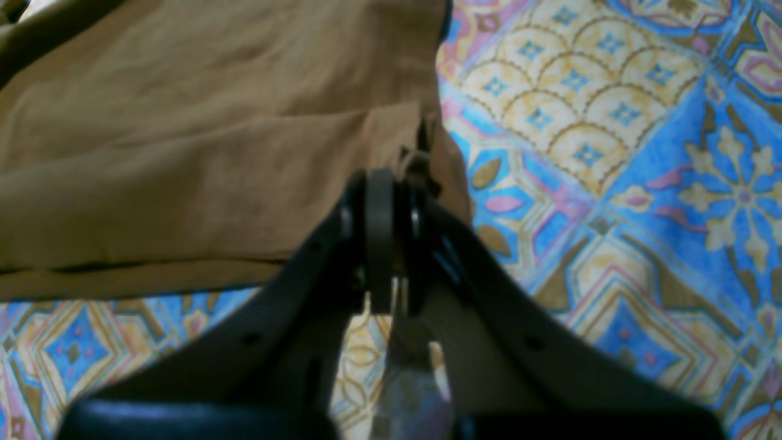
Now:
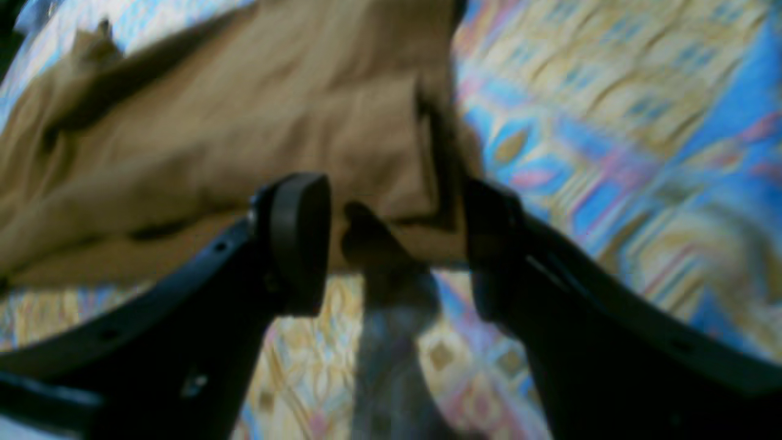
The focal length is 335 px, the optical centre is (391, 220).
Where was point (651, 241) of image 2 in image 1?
[588, 261]
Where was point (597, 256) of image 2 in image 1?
[551, 272]
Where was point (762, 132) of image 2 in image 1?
[667, 183]
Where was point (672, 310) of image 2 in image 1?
[600, 314]
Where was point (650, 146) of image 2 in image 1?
[590, 186]
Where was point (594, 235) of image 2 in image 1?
[550, 255]
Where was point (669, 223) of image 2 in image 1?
[601, 248]
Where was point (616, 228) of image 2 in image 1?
[564, 250]
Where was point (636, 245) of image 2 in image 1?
[578, 263]
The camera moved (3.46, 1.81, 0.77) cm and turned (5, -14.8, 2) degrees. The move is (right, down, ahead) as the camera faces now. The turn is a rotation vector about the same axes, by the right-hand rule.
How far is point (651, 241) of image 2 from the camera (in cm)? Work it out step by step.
In image 1: (588, 261)
Lens distortion: small
Corrected for the turn = (588, 261) rotated by (-5, 14.8, -2) degrees = (736, 294)
Disparity in x = 736 - 651 = 85 px
Pixels from centre = 736 - 391 = 345 px
Depth = (focal length * move right - pixels from centre * move ahead) / disparity = (335 * 3.46 - 345 * 0.77) / 85 = (1159.1 - 265.65) / 85 = 893.45 / 85 = 10.5 cm
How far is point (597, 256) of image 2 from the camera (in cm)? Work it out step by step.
In image 1: (551, 272)
Lens distortion: small
Corrected for the turn = (551, 272) rotated by (-5, 14.8, -2) degrees = (683, 307)
Disparity in x = 683 - 597 = 86 px
Pixels from centre = 683 - 391 = 292 px
Depth = (focal length * move right - pixels from centre * move ahead) / disparity = (335 * 3.46 - 292 * 0.77) / 86 = (1159.1 - 224.84) / 86 = 934.26 / 86 = 10.9 cm
